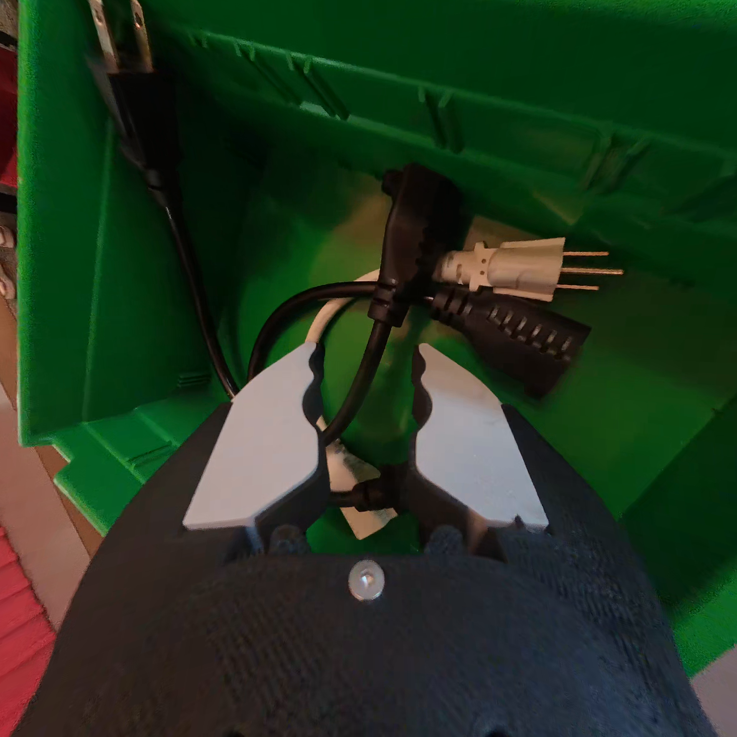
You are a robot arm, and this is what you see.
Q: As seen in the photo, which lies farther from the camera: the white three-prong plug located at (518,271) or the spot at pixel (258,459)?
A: the white three-prong plug located at (518,271)
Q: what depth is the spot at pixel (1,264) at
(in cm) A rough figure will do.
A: 187 cm
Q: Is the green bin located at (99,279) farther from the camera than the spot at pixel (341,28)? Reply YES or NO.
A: YES
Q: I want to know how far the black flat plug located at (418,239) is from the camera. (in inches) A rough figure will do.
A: 5 in
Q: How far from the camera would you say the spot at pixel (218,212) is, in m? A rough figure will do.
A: 0.19 m
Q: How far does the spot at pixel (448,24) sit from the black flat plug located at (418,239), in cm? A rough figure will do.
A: 7 cm
